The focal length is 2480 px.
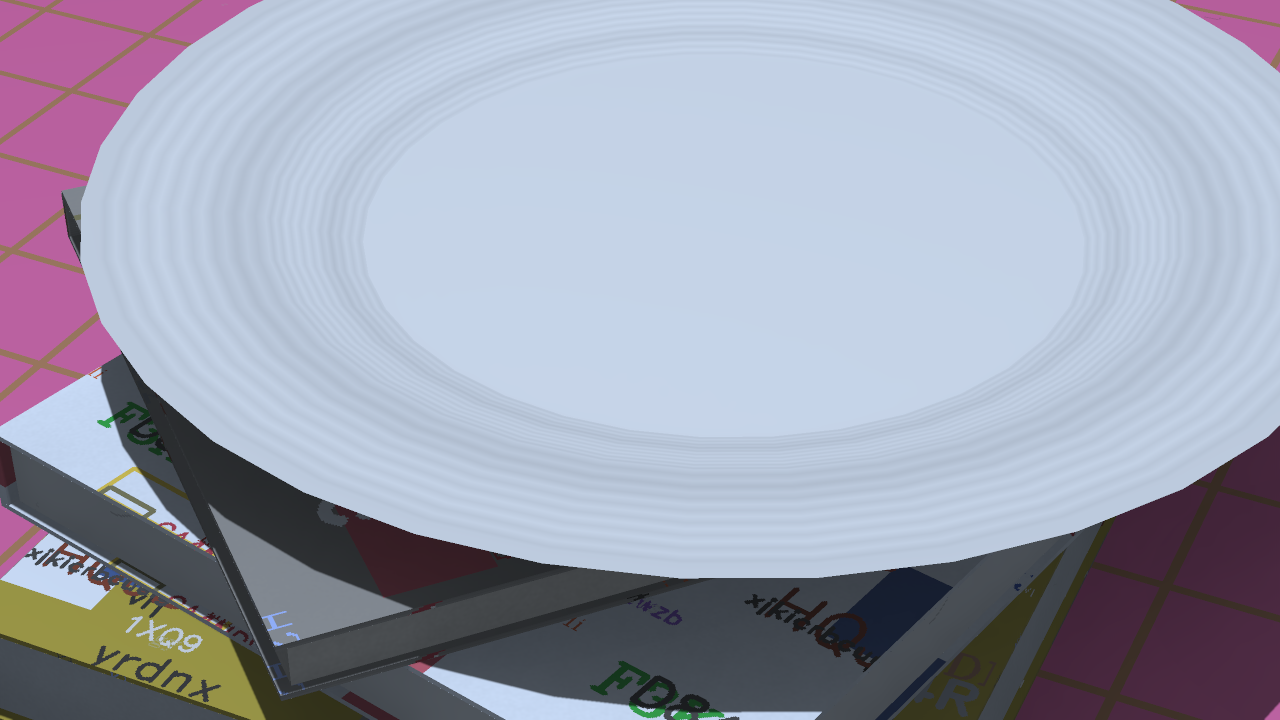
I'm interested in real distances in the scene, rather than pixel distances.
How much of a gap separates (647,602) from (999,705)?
0.210 feet

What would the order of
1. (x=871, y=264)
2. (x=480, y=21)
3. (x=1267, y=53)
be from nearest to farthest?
(x=871, y=264) < (x=480, y=21) < (x=1267, y=53)

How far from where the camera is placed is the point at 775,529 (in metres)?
0.347

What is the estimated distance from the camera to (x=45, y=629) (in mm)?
389

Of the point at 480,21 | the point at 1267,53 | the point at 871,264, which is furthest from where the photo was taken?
the point at 1267,53

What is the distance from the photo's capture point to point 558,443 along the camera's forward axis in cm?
37.0

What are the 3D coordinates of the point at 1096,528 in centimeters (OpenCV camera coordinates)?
(8.1, 3.0, 43.7)

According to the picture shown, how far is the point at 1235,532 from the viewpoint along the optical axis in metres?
0.441

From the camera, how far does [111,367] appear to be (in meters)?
0.420

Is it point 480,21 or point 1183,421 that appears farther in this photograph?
point 480,21

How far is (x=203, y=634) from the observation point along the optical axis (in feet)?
1.273

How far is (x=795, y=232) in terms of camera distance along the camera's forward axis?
428mm

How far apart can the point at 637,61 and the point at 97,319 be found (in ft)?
0.396

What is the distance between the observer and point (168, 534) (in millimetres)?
384

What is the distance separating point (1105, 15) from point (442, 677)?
0.660 feet

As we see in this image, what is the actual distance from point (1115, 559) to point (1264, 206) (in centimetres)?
6.7

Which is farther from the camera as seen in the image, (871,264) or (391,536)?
(871,264)

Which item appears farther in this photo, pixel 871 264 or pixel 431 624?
pixel 871 264

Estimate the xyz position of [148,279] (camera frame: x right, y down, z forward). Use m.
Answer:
(-0.079, -0.013, 0.399)

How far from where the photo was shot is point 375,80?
0.462 m

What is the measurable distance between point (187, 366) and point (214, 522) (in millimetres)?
25

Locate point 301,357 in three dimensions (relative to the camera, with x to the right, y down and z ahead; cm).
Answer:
(-5.3, 0.0, 38.5)

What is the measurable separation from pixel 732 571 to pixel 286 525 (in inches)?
2.86
